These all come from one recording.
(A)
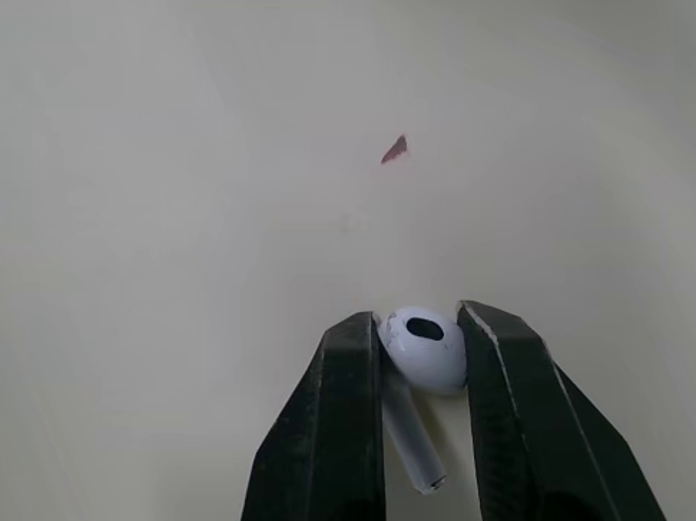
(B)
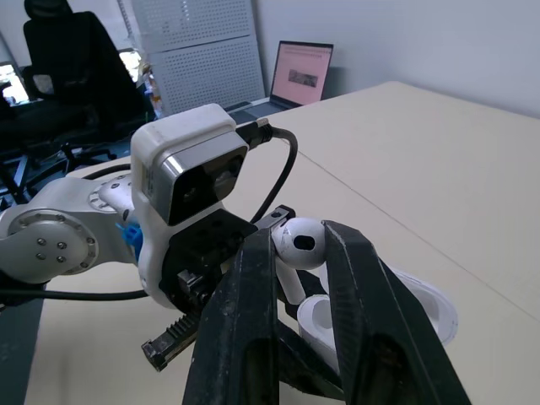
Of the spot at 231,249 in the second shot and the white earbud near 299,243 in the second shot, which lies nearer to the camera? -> The white earbud near 299,243 in the second shot
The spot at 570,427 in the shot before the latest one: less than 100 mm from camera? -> Yes
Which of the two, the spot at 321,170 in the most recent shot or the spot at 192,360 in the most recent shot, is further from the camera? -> The spot at 321,170 in the most recent shot
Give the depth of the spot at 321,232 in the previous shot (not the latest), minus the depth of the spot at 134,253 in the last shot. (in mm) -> -111 mm
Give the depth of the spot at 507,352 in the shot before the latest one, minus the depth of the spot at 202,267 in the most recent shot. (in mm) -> -75 mm
